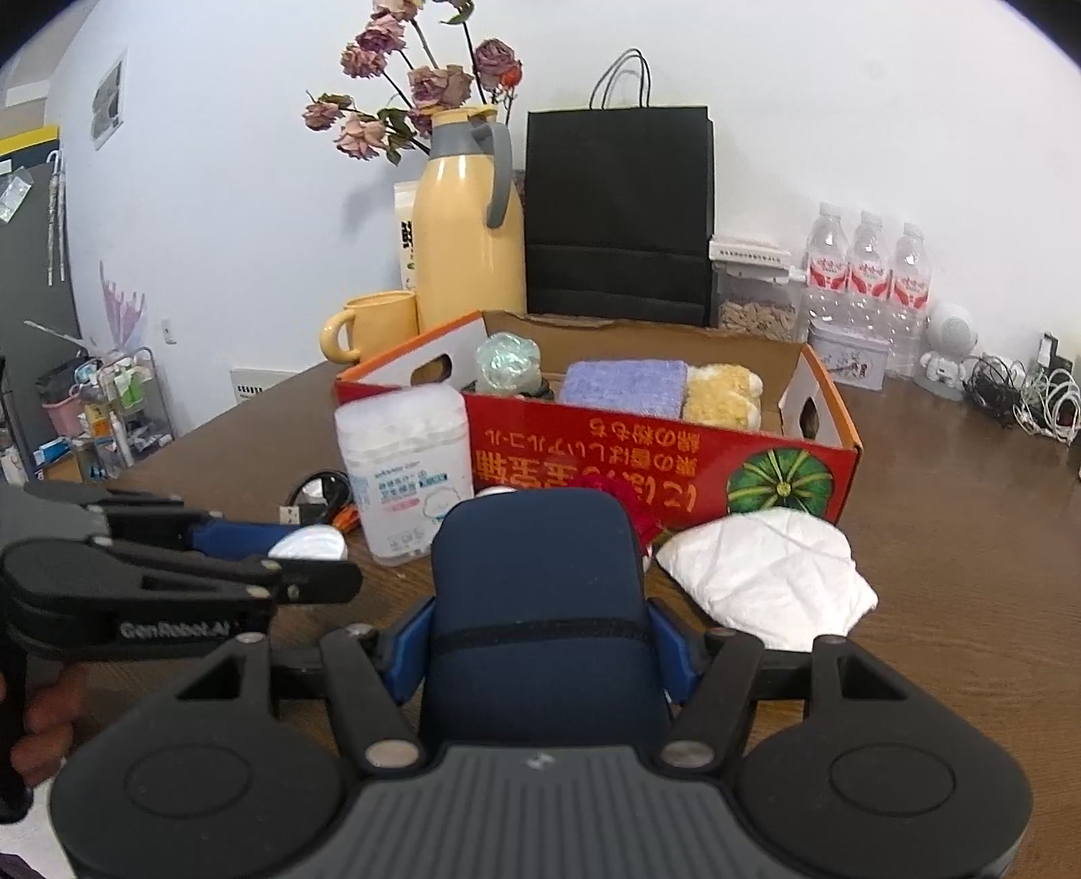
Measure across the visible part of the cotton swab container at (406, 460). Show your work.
Real size ≈ 6.2 cm
Edge pixels: (352, 489), (470, 457)
Size in pixels = √((470 - 352)² + (489 - 457)²) = 122 px
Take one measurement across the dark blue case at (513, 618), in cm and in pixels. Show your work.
Real size ≈ 5.2 cm
Edge pixels: (432, 621), (649, 615)
Size in pixels = √((649 - 432)² + (621 - 615)²) = 217 px
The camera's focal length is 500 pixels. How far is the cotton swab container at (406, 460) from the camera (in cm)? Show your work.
Depth = focal length × real size / size in pixels = 500 × 6.2 / 122 = 25.4 cm
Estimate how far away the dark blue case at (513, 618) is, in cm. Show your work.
Depth = focal length × real size / size in pixels = 500 × 5.2 / 217 = 12.0 cm
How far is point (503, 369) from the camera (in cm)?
40.5
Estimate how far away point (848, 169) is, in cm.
49.7
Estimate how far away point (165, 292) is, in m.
1.173
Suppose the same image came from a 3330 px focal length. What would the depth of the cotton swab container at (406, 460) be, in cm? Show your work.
Depth = focal length × real size / size in pixels = 3330 × 6.2 / 122 = 169.2 cm
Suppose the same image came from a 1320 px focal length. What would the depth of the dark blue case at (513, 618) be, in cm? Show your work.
Depth = focal length × real size / size in pixels = 1320 × 5.2 / 217 = 31.6 cm
